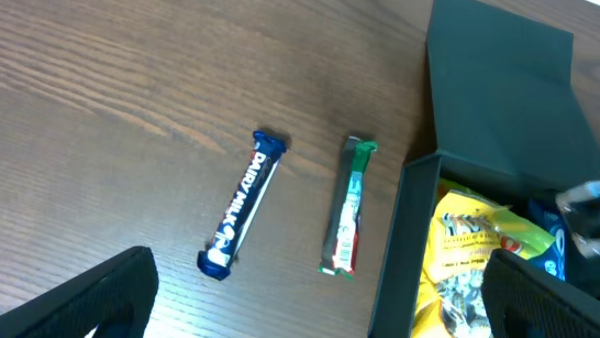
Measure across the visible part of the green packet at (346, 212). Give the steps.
True size ≈ 13.5 cm
Edges: (335, 274), (361, 140)
Apparent size = sqrt((361 - 335)^2 + (274 - 140)^2) = 136 px
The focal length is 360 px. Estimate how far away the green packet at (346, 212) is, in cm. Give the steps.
Distance = focal length * true size / apparent size = 360 * 13.5 / 136 = 35.7 cm
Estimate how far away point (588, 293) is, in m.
0.344
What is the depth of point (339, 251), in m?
0.342
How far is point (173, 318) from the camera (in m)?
0.329
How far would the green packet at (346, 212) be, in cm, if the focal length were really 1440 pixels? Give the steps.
Distance = focal length * true size / apparent size = 1440 * 13.5 / 136 = 142.9 cm
